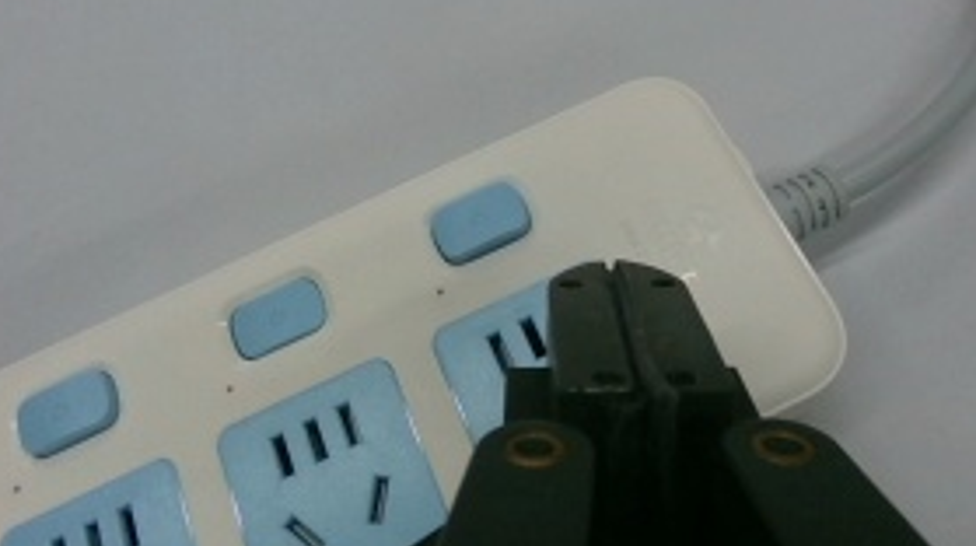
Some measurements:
Prompt: Quick question, how long is the blue switch at pixel (68,411)? Roughly is fine.
Response: 19 mm.

Prompt: How far from the camera would you say the blue switch at pixel (68,411) is? Roughly is fine.
Response: 138 mm.

